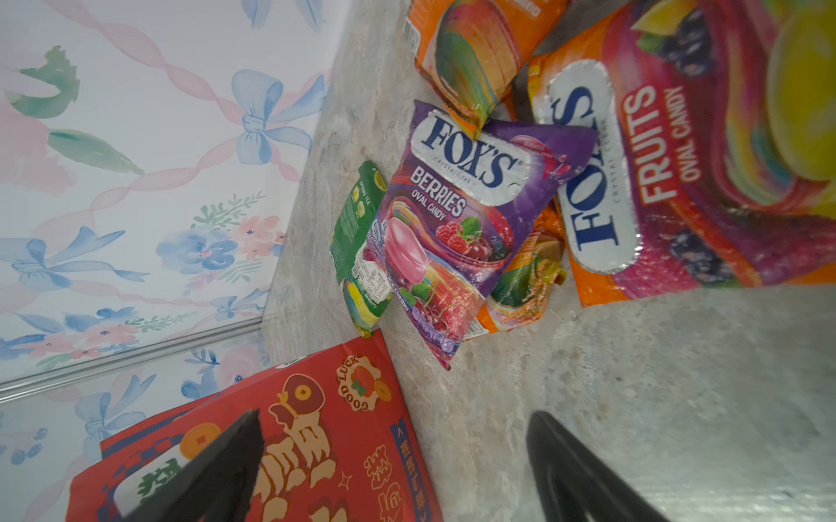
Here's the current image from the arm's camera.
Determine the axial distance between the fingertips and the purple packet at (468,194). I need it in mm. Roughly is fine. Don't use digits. one hundred fourteen millimetres
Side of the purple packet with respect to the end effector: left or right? right
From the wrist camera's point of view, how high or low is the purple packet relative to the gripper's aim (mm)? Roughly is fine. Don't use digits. forty-one millimetres up
